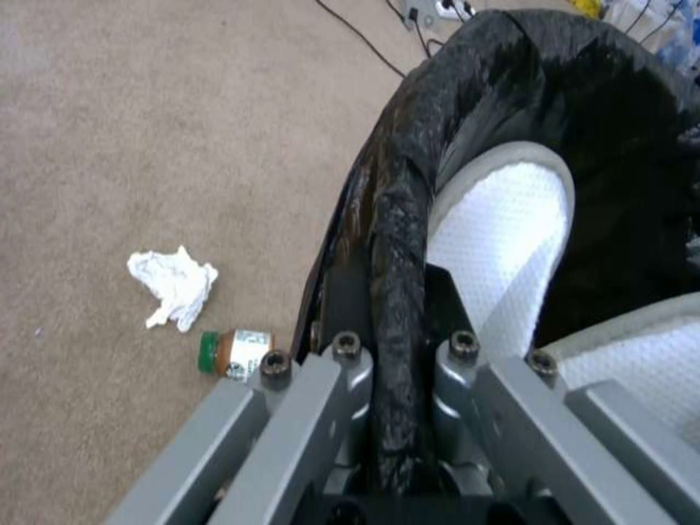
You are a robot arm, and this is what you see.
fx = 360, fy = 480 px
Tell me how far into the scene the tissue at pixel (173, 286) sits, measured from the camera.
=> ~49.4 centimeters
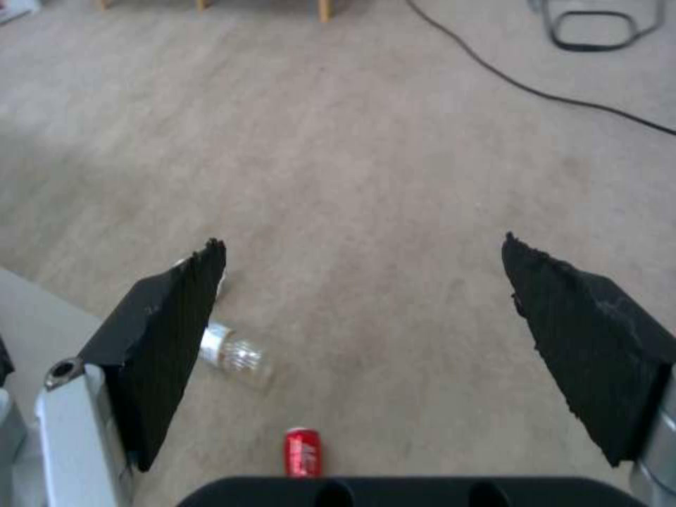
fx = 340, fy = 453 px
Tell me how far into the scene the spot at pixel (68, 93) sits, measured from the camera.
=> ~134.7 centimeters
